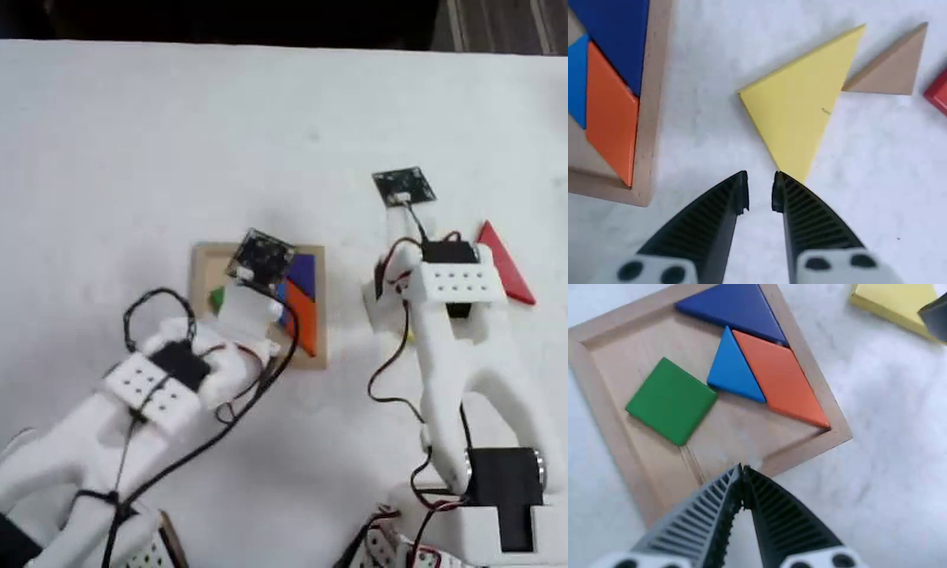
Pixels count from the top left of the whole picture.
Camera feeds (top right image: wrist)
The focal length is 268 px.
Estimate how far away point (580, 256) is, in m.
0.171
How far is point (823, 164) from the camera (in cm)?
14.8
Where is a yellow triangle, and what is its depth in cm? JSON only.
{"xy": [805, 112], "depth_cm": 13.5}
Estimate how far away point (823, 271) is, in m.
0.070
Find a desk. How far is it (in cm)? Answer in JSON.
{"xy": [716, 36], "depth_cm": 13.1}
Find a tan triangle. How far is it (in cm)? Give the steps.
Pixel: (894, 67)
Opposite edges: (881, 53), (913, 91)
Span in the image = √((913 − 881)² + (91 − 53)²) = 50 px
Real span ≈ 2.4 cm
Depth = focal length × real span ÷ span in the image = 268 × 2.4 ÷ 50 = 12.9 cm
